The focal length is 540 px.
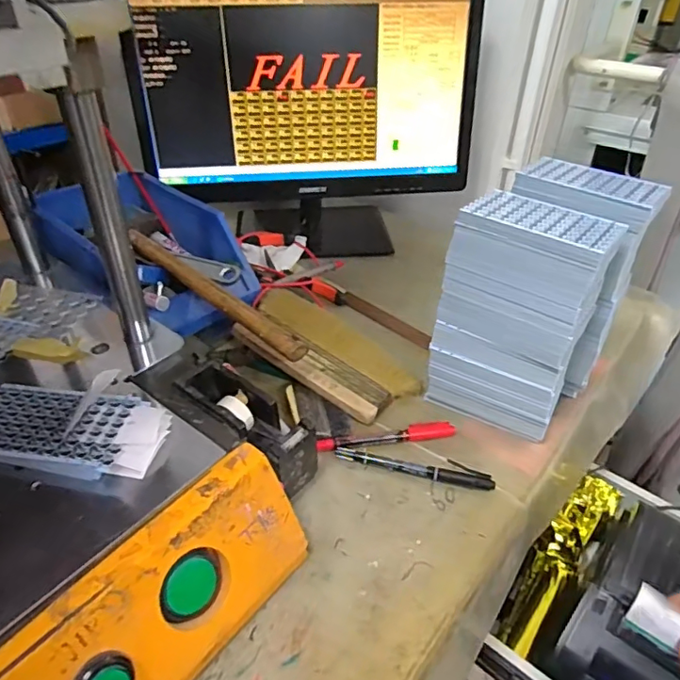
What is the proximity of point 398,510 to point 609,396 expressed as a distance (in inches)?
12.00

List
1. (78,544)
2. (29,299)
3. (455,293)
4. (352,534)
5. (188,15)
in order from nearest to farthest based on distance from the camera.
1. (78,544)
2. (352,534)
3. (455,293)
4. (29,299)
5. (188,15)

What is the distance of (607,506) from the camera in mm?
654

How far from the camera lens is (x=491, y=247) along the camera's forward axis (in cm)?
43.5

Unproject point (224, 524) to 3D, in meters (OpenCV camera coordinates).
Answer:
(-0.077, 0.123, 0.358)

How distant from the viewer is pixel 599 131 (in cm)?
113.8

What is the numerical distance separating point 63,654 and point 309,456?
0.208m

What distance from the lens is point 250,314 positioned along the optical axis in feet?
1.723

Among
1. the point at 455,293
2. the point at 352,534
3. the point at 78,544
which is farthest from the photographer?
the point at 455,293

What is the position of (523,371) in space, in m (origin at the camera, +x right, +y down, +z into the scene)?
(0.160, 0.028, 0.469)

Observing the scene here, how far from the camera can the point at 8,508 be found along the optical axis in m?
0.346

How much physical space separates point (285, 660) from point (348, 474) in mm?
158

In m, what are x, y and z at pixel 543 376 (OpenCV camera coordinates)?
(0.174, 0.031, 0.459)

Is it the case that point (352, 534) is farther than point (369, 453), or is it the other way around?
point (369, 453)

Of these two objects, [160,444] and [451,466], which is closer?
[160,444]

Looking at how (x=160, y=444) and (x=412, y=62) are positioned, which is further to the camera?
(x=412, y=62)

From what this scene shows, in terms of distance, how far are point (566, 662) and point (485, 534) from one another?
0.641 ft

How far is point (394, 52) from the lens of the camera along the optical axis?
684mm

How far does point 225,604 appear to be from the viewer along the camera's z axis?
35.7cm

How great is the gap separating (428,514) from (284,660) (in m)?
0.157

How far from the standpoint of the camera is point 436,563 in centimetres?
41.0

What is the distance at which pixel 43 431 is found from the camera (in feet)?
1.243

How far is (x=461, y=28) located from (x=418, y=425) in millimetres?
502
